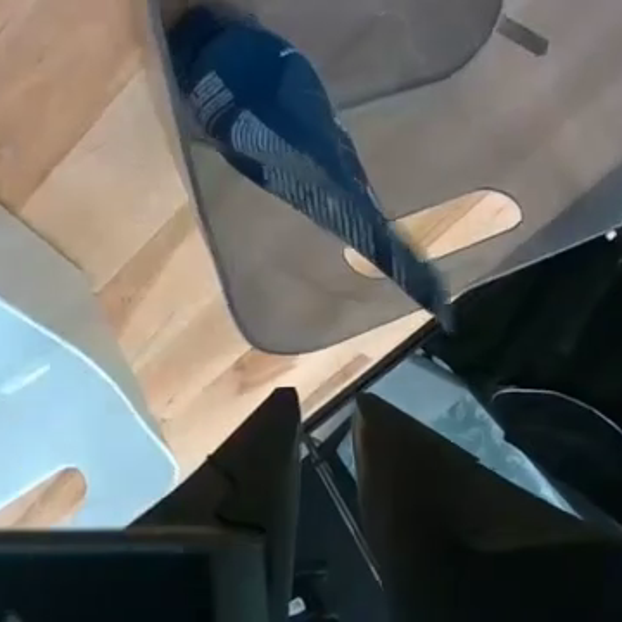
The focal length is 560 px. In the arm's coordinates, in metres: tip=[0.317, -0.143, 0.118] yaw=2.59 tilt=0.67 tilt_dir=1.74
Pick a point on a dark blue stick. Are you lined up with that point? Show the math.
Dark blue stick: pixel (289, 147)
Going straight down, the gripper lands at: (147, 147)
Error right in the picture ~ 0.013 m
Error up in the picture ~ 0.033 m
Picture right, in the arm's axes = (cos(yaw), sin(yaw)) = (cos(2.59), sin(2.59)) = (-0.852, 0.524)
Picture up, in the arm's axes = (-sin(yaw), cos(yaw)) = (-0.524, -0.852)
Move = error right * picture right + error up * picture up = 0.013 * (-0.852, 0.524) + 0.033 * (-0.524, -0.852) = (-0.028, -0.021) m
Goal = tip + move = (0.317, -0.143) + (-0.028, -0.021) = (0.289, -0.164) m
Length of the move = sqrt((-0.028)**2 + (-0.021)**2) = 0.035 m
Lined up (within 0.02 m)? 0.035 >= 0.02, so no
